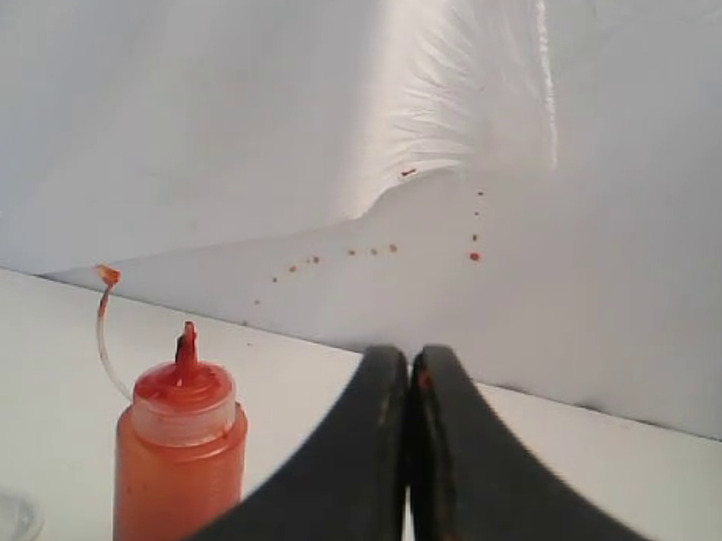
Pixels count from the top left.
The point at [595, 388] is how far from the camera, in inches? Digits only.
31.9
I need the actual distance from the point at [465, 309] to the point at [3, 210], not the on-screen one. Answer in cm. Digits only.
52.8
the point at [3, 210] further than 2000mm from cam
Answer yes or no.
no
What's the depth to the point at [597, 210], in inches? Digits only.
28.9
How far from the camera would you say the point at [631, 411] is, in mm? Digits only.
810
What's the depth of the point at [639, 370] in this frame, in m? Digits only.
0.790
